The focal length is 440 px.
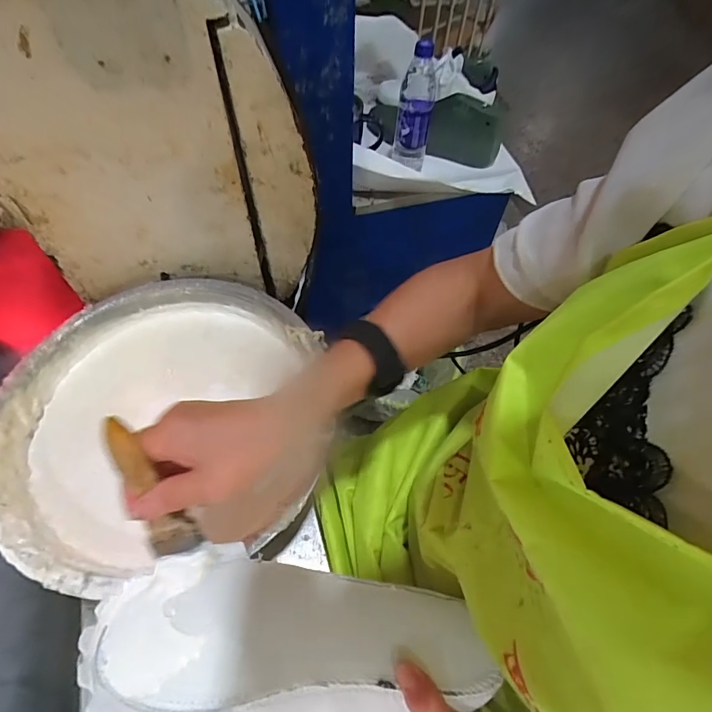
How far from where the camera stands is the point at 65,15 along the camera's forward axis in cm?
31.8

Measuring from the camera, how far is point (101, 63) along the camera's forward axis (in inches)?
13.63

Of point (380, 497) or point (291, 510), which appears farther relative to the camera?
point (380, 497)

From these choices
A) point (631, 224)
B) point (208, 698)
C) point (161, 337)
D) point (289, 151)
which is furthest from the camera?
point (161, 337)

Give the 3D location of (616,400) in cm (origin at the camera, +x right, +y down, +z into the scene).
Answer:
(12.1, 2.1, 20.3)

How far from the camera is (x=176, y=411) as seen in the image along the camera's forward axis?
0.285 m

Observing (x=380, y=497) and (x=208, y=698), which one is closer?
(x=208, y=698)

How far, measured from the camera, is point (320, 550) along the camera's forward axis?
1.501 ft

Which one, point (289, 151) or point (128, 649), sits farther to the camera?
point (289, 151)

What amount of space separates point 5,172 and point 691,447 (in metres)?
0.537

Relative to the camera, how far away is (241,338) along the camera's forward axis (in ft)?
1.763

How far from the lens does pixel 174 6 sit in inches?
12.99

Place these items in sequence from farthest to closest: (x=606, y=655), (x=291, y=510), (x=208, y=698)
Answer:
(x=291, y=510), (x=208, y=698), (x=606, y=655)

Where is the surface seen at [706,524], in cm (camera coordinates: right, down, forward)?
(13.5, 6.5, 16.9)

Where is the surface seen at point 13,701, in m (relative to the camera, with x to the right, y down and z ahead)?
(-0.318, 0.321, 0.407)

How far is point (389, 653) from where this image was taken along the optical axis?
1.012ft

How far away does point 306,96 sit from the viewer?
617mm

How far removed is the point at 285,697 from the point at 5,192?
0.479 meters

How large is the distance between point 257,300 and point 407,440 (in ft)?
0.783

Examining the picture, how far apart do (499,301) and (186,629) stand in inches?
13.14

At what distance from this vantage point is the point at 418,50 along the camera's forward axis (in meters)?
0.681

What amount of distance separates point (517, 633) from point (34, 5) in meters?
0.522

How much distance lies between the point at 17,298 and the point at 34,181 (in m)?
0.320
